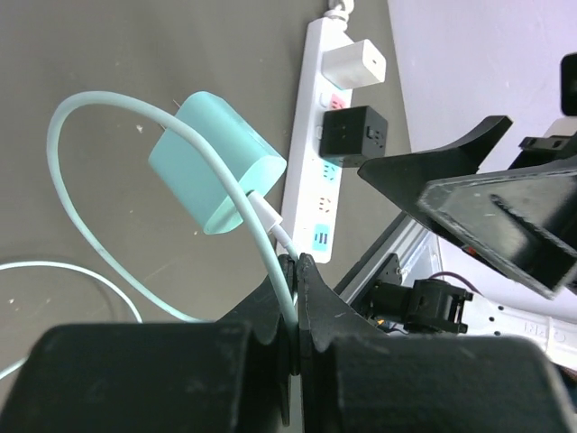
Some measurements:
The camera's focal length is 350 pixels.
In a depth map where nearer surfaces are rendered brighter, which of the black adapter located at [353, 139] or the teal plug would appear darker?
The black adapter
Suppose we store range-from-camera for the teal plug and the black adapter. Which gets the maximum of the two ranges, the teal plug or the black adapter?
The black adapter
A curtain drawn sideways across the camera's view hides the teal plug sooner than the black adapter. Was it drawn from the left or right?
Left
Would 'it's to the right of the teal plug' be a correct hint for locating the black adapter in this photo?
Yes
